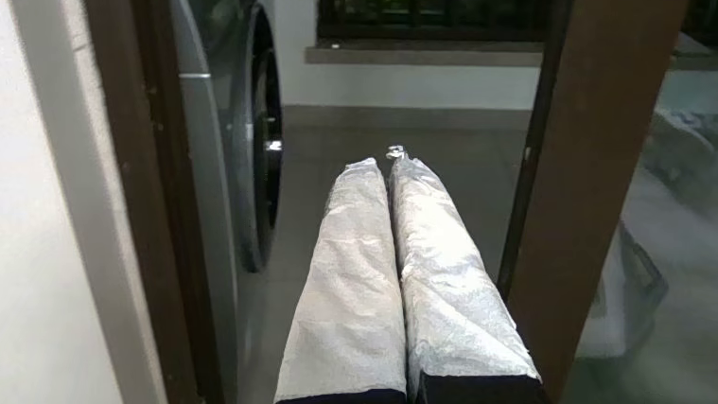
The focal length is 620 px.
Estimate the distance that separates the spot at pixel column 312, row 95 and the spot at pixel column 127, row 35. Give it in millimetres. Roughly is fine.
1569
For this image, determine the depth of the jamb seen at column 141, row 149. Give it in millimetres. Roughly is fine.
445
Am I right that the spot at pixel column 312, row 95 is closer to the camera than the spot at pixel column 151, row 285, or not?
no
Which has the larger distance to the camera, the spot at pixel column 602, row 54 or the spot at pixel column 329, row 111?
spot at pixel column 329, row 111
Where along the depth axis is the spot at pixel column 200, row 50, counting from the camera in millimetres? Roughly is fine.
714
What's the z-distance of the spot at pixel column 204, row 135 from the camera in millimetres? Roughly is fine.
772
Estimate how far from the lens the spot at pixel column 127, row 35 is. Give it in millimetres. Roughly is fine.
401
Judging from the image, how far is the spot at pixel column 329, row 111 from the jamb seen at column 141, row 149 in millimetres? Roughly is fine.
1542
